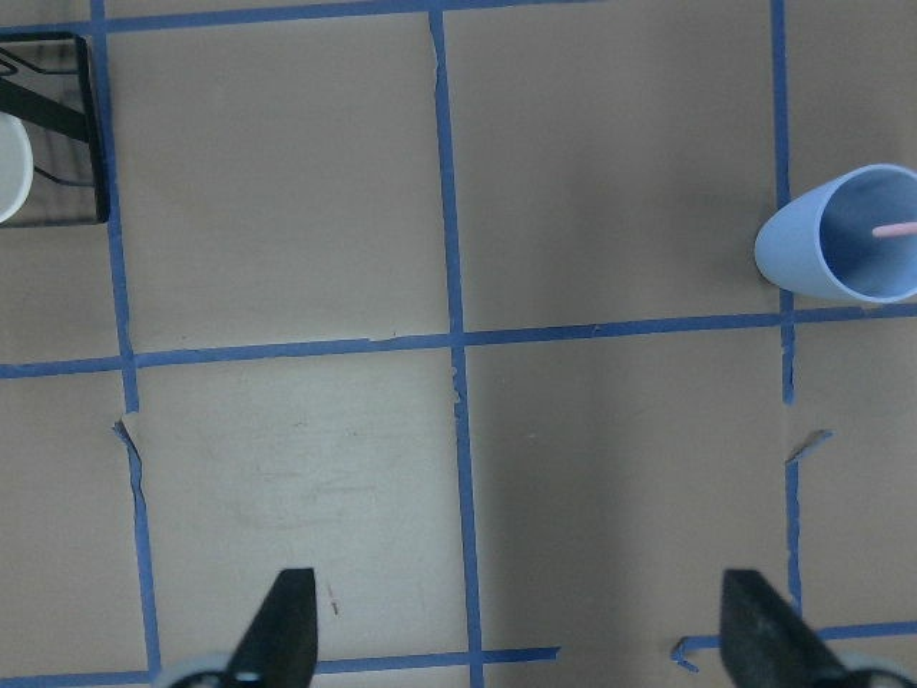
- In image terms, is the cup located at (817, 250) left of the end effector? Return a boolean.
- False
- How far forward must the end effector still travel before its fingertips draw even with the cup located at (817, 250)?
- 23.0 centimeters.
